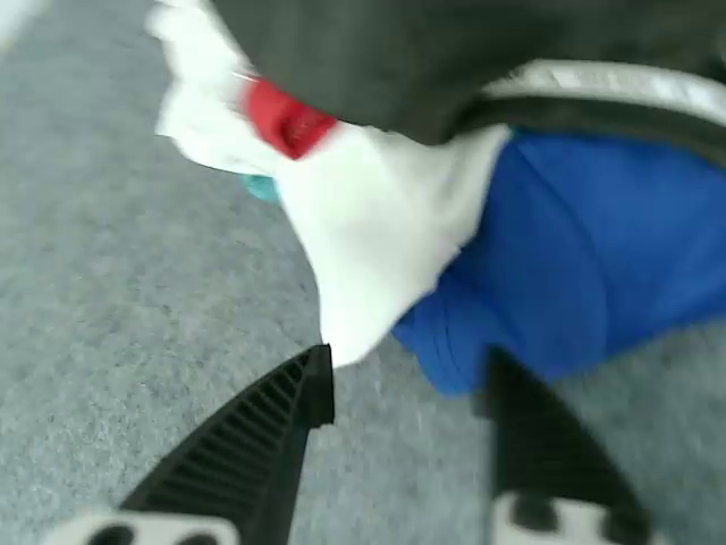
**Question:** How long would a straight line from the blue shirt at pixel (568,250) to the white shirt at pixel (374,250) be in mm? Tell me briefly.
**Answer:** Roughly 70 mm in a straight line.

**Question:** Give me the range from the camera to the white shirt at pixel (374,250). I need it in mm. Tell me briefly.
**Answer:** Looks like 192 mm.

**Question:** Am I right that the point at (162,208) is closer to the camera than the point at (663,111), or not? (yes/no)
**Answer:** No

